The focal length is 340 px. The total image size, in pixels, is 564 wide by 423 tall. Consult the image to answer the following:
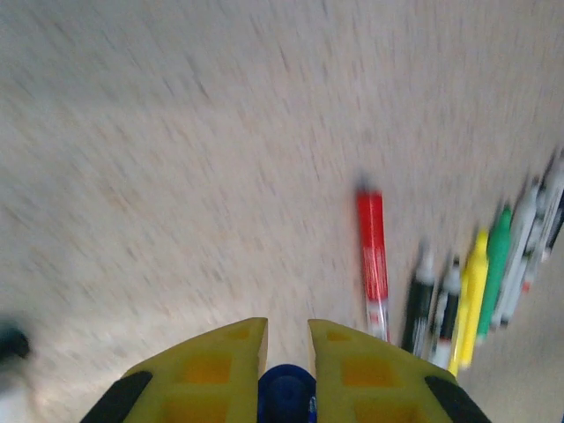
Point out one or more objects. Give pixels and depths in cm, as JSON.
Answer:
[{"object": "small blue pen cap", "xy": [286, 397], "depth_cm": 7.6}]

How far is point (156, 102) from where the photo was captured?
0.152m

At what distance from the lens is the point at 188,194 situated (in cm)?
16.7

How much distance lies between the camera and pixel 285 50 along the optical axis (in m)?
0.174

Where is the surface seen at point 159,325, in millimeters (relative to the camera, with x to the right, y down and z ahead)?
(-62, 59, 174)

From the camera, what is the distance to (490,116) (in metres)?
0.260

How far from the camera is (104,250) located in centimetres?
15.5

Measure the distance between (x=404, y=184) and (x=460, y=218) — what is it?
0.072 metres

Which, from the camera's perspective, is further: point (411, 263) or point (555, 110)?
point (555, 110)

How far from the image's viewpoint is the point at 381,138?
0.705ft

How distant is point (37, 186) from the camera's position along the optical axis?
0.138 meters

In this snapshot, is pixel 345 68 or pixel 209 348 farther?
pixel 345 68

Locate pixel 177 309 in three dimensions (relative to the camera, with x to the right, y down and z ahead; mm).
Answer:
(-54, 51, 177)

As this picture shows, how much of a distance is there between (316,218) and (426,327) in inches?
5.91

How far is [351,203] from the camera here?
21.5cm

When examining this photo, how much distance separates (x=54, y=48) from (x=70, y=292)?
0.332 feet

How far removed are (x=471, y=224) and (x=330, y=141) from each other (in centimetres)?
15.9

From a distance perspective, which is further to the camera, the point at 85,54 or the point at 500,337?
the point at 500,337
